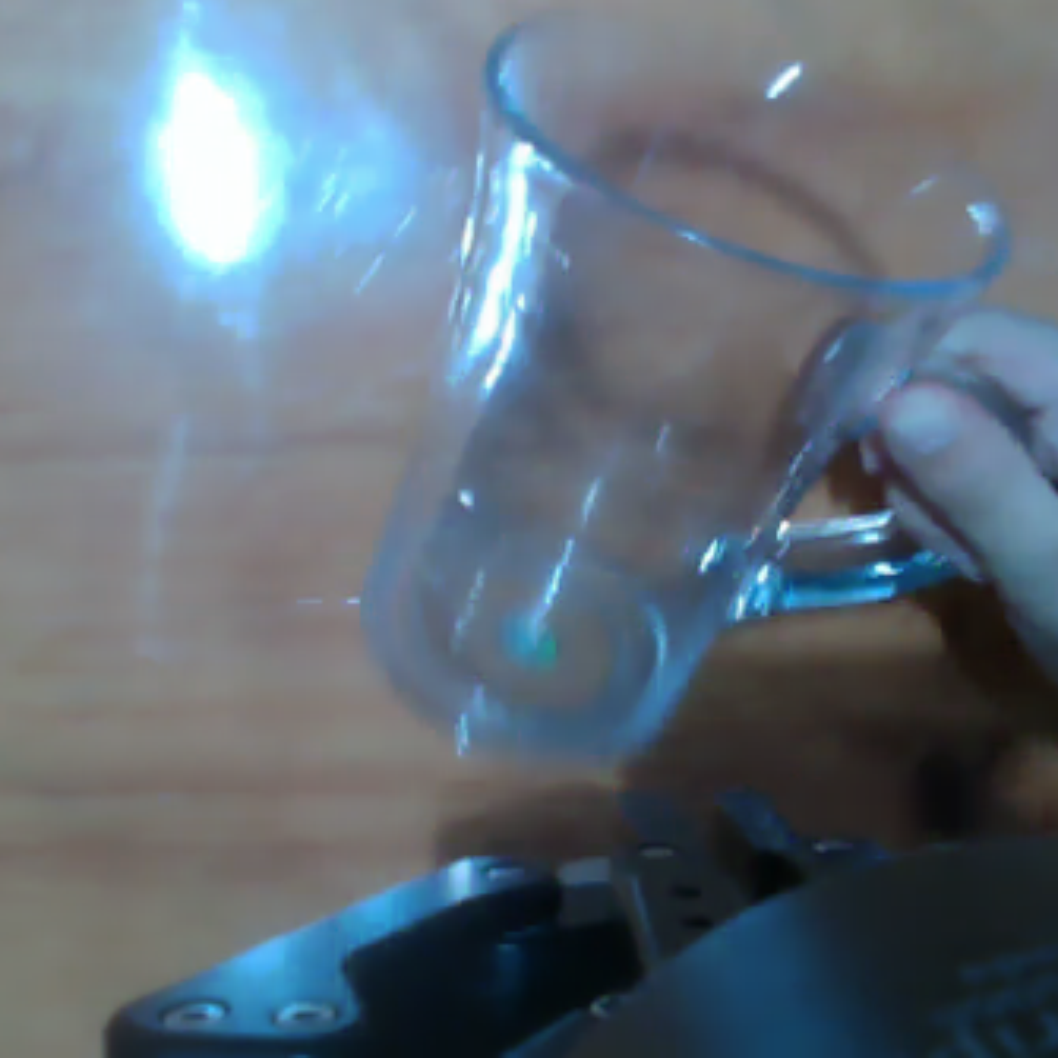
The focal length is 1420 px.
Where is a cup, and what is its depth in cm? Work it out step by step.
Location: (734, 238)
Opposite edges: (616, 757), (779, 49)
Span in the image = sqrt((779 - 616)^2 + (757 - 49)^2) = 727 px
Actual span: about 17.4 cm
Distance = focal length * actual span / span in the image = 1420 * 17.4 / 727 = 34.0 cm
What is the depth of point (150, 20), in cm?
33.3
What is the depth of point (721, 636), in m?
0.35
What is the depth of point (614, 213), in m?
0.34
